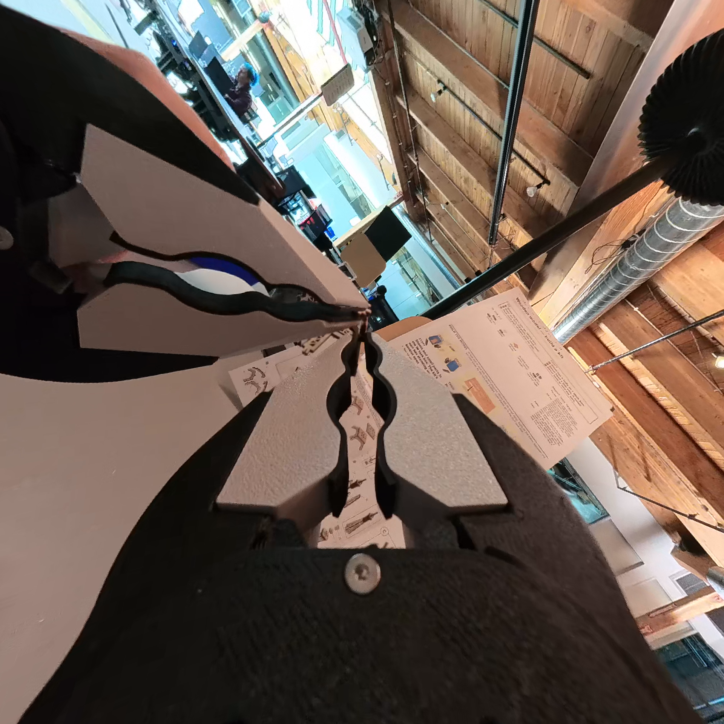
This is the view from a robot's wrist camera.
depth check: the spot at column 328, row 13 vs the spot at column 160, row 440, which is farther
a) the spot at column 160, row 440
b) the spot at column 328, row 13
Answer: b
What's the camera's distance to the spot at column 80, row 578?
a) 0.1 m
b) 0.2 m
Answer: b
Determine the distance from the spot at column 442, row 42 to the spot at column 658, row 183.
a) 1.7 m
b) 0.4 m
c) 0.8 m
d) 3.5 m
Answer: d
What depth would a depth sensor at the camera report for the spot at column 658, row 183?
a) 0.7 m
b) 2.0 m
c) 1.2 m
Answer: b
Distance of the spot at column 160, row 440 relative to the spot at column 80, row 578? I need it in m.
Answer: 0.1 m
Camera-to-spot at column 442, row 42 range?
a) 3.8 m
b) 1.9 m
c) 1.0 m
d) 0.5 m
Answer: a
